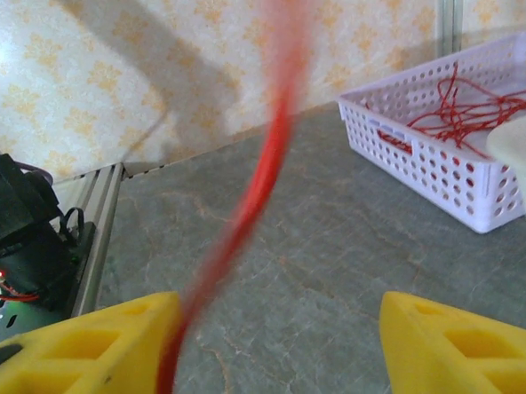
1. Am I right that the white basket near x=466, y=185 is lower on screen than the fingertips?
no
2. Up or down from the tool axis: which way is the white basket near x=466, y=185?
down
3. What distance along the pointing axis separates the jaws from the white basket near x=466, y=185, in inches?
7.6
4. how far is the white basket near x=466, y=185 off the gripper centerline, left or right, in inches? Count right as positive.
+6.3
